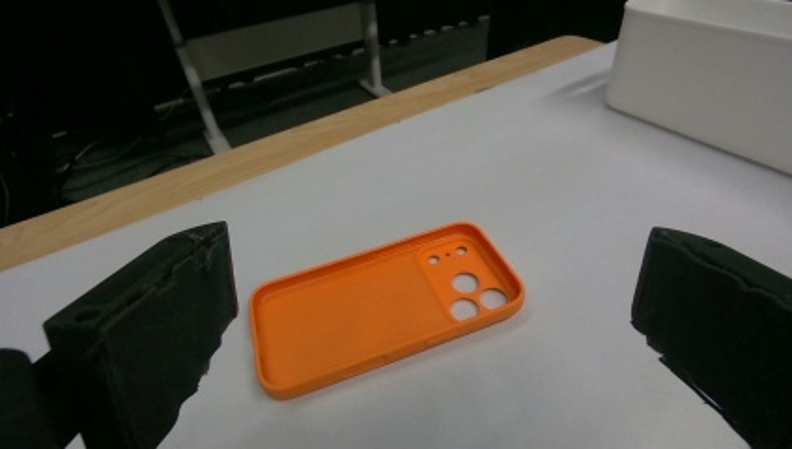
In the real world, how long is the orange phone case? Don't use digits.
Sixteen centimetres.

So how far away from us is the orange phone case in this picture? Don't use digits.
Twenty-four centimetres.

